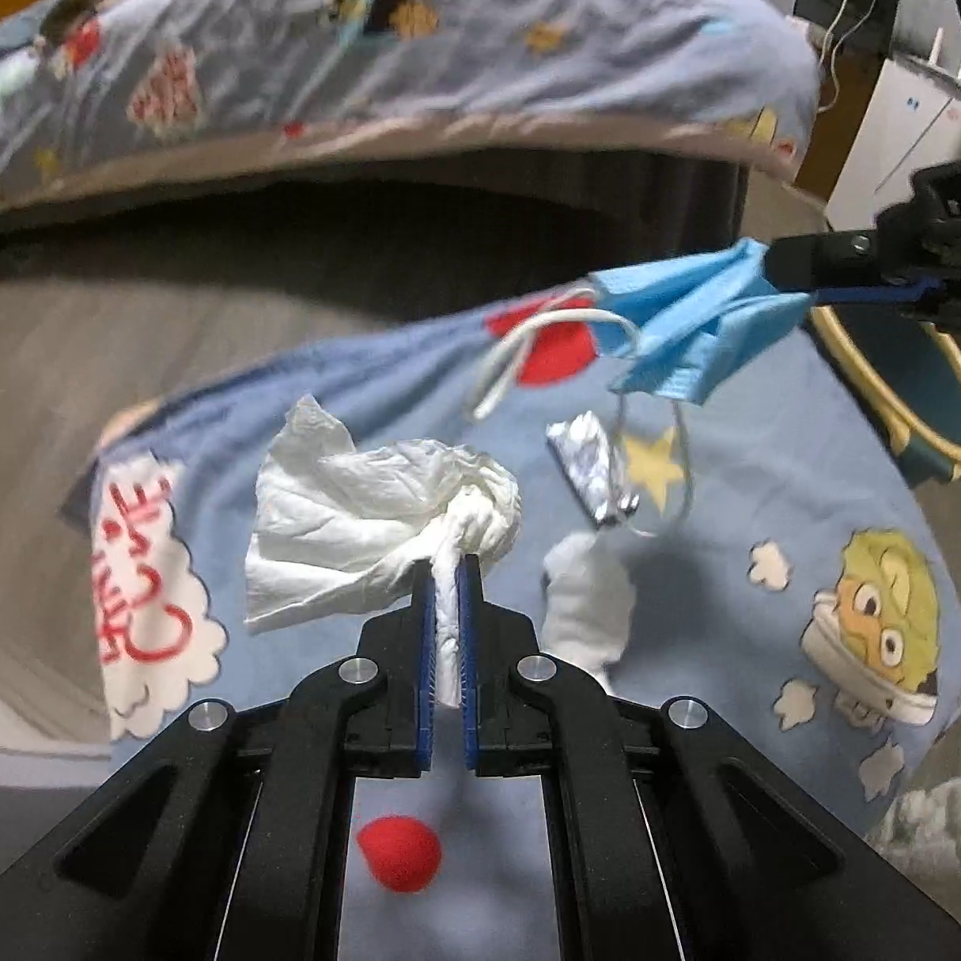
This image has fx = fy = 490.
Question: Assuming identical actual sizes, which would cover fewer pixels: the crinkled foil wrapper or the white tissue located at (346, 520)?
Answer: the crinkled foil wrapper

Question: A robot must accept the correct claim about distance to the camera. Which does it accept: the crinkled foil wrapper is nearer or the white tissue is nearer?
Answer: the white tissue is nearer

